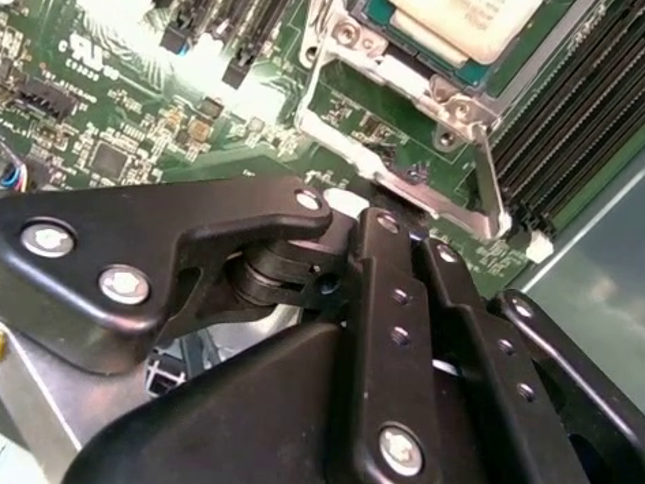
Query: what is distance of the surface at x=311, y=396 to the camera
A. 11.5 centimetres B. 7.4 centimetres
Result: B.
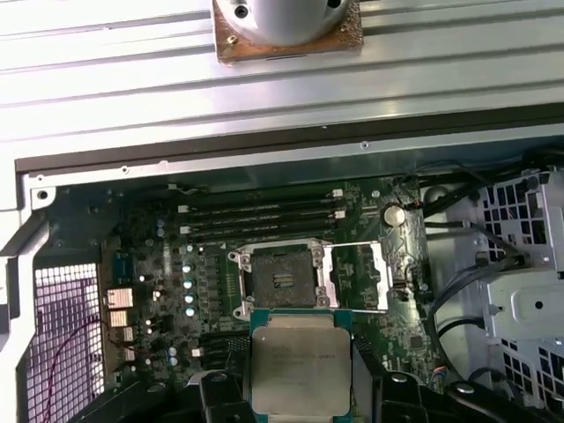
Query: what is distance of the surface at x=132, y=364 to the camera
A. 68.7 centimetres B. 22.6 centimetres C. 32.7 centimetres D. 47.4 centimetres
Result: C.
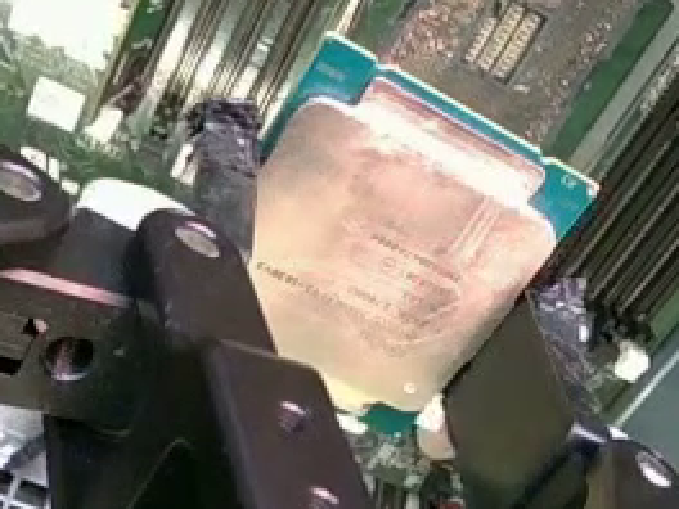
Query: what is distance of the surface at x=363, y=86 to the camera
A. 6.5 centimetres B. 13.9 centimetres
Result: B.
